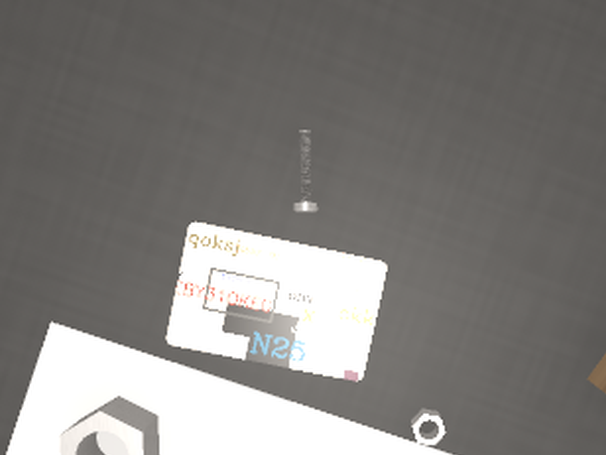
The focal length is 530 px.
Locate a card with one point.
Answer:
[276, 302]

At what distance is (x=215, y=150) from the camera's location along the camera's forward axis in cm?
23.3

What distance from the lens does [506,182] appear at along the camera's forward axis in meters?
0.220

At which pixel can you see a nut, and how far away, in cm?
[433, 434], 22.5 cm

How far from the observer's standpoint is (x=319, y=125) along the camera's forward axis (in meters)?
0.227

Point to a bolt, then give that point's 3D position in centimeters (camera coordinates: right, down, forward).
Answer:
(305,176), at (0.3, -2.1, 22.3)

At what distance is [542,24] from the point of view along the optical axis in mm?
215

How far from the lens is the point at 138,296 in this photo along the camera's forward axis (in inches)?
9.43

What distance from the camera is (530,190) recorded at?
0.219 meters

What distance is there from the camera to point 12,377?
247mm

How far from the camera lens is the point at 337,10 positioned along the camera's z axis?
0.224m
